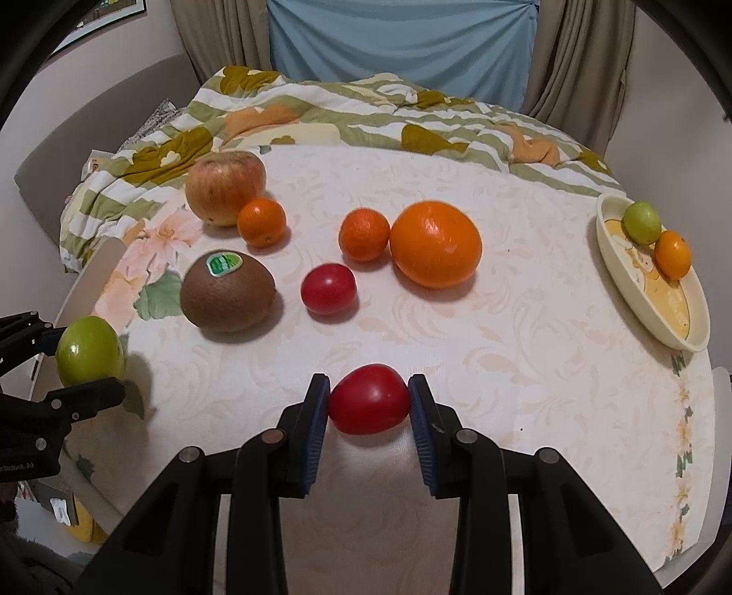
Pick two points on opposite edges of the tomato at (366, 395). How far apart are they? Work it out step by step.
True span ≈ 2.9 cm
Edge pixels: (357, 368), (379, 433)
Span in pixels = √((379 - 357)² + (433 - 368)²) = 69 px
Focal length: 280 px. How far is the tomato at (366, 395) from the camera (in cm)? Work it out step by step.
Depth = focal length · true span / span in pixels = 280 · 2.9 / 69 = 11.8 cm
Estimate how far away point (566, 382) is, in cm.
14.3
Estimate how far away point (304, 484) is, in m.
0.065
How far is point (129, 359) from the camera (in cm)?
15.6
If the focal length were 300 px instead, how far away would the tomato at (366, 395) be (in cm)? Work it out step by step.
Depth = focal length · true span / span in pixels = 300 · 2.9 / 69 = 12.6 cm
